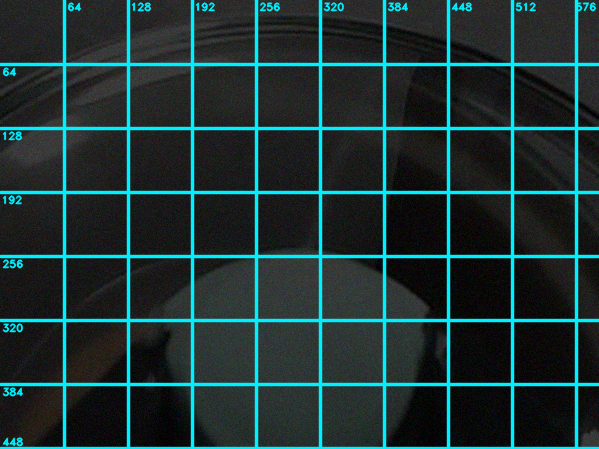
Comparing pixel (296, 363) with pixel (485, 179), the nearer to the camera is pixel (296, 363).
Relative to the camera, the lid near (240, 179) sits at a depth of 0.180 m.
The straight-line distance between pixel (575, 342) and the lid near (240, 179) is 0.063 m.
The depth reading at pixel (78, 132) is 0.175 m.
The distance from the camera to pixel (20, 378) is 0.169 m.
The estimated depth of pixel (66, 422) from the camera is 0.098 m.
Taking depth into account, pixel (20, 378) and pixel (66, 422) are 0.075 m apart.
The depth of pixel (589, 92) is 0.349 m.
